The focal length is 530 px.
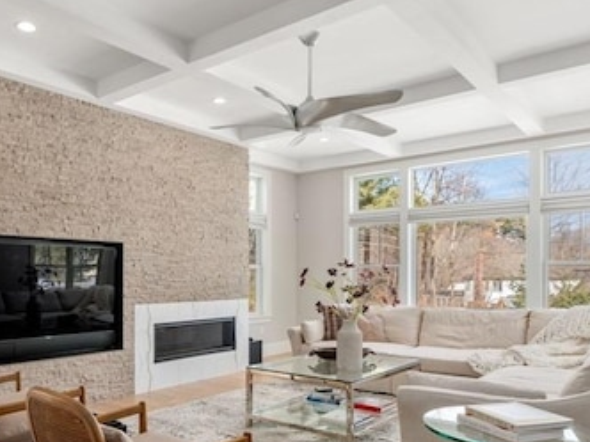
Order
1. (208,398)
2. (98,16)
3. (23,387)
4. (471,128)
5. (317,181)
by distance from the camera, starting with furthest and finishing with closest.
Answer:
1. (317,181)
2. (471,128)
3. (208,398)
4. (23,387)
5. (98,16)

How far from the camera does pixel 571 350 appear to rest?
16.1ft

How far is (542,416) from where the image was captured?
2.02m

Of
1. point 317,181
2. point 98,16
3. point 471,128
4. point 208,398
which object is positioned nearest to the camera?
point 98,16

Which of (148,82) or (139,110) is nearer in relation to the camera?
(148,82)

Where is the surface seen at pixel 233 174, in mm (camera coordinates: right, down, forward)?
(-823, -578, 6911)

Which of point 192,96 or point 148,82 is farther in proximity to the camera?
point 192,96

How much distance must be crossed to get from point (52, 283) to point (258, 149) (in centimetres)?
391

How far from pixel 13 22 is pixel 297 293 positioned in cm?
581

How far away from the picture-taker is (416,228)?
7.73 m

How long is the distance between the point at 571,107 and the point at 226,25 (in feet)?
13.7

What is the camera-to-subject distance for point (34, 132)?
4.58 meters

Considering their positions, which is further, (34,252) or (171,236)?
(171,236)

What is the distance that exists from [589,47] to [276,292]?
198 inches

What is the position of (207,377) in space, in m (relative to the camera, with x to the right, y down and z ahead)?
(-1.05, 1.85, 6.02)

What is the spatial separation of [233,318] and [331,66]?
3.28 metres

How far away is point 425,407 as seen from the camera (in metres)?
2.64

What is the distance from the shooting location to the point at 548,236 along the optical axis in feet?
22.1

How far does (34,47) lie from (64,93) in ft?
1.90

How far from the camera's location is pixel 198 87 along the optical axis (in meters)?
5.22

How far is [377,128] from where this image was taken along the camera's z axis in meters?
4.34

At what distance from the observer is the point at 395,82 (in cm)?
542

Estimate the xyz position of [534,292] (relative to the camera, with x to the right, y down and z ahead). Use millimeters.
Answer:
(2829, 887, 6700)
